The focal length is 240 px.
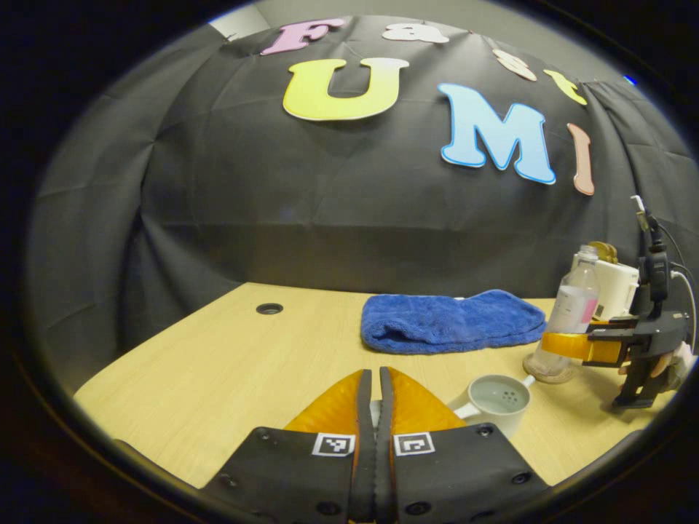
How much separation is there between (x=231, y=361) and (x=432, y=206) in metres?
0.551

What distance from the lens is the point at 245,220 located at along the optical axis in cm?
56.7

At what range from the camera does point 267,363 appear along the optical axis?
29.1cm

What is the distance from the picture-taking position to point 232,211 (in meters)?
0.562

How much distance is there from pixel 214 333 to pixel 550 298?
35.99 inches

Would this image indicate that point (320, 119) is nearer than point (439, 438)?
No

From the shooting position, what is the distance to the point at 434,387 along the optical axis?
0.243 metres

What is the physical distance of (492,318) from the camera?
372mm

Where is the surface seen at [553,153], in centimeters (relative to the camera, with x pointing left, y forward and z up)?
(-61.9, 43.7, 39.8)

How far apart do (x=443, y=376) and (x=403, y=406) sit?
0.759 ft

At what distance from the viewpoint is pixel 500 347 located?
0.320m

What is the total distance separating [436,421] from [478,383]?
14.6cm

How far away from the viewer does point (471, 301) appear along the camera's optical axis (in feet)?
1.496

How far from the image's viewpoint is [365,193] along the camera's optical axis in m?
0.535

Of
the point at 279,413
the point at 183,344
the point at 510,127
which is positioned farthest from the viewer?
the point at 510,127

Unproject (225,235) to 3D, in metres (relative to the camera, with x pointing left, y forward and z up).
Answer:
(0.347, 0.581, 0.085)

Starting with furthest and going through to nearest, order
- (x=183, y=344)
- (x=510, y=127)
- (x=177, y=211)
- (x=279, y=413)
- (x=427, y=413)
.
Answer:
1. (x=177, y=211)
2. (x=510, y=127)
3. (x=183, y=344)
4. (x=279, y=413)
5. (x=427, y=413)

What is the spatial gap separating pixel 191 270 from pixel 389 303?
589 mm

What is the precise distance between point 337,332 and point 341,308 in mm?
113

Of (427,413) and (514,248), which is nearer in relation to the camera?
(427,413)

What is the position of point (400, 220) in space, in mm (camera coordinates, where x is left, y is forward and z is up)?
(-122, 543, 113)

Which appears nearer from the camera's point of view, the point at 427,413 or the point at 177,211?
the point at 427,413

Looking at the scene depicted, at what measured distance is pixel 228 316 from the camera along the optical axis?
0.428m
